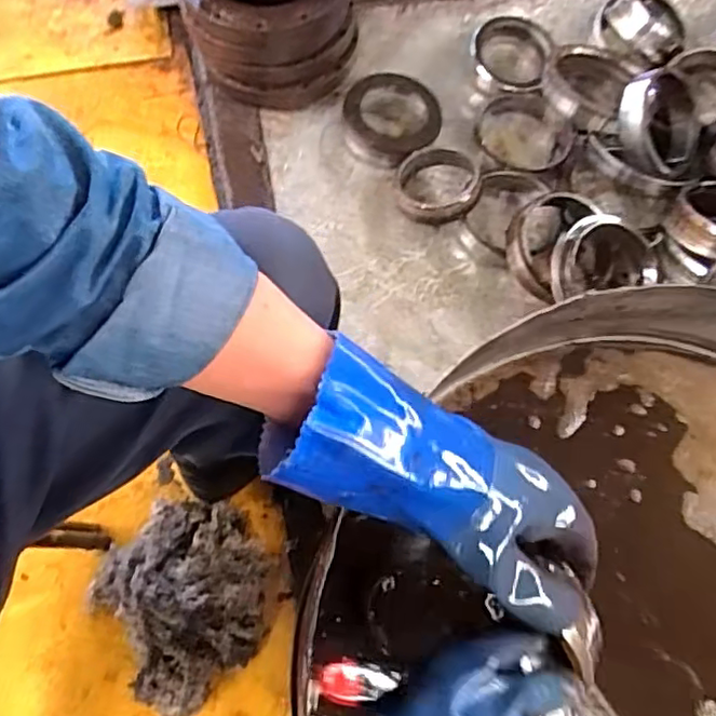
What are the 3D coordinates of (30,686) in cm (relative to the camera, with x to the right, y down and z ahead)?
(-35.9, 35.7, 70.2)

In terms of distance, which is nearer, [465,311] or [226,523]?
[226,523]

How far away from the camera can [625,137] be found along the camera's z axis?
0.916 metres

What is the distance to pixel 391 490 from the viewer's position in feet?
1.138

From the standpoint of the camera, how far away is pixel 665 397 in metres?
0.574

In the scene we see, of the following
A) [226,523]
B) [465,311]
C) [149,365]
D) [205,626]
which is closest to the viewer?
[149,365]

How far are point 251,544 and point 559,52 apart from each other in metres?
0.811

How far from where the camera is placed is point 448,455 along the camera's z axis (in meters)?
0.354

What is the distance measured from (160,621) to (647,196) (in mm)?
813

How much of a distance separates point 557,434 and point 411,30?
758 mm

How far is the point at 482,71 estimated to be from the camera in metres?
0.994

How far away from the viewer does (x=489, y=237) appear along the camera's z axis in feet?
2.960

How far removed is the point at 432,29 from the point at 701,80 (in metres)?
0.408

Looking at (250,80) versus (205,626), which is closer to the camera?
(205,626)

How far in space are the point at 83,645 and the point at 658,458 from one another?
622 millimetres

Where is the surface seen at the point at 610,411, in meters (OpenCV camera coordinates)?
(0.208, 0.044, 0.563)

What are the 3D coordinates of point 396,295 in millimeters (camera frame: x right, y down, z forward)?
(48, -84, 877)

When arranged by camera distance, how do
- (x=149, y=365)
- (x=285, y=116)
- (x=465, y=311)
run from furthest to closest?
(x=285, y=116) → (x=465, y=311) → (x=149, y=365)

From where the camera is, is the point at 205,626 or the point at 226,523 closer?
the point at 205,626

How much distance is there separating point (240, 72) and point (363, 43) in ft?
0.755

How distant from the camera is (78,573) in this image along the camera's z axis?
741mm

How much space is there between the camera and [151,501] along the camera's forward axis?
0.779m

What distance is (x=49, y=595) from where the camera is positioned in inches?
28.84
